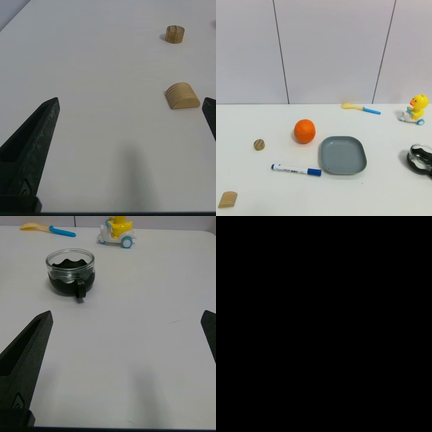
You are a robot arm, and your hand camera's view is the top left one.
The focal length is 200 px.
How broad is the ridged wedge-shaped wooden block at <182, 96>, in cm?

It's about 3.7 centimetres across.

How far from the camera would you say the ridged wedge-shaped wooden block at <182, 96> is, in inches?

I'd say 9.3 inches.

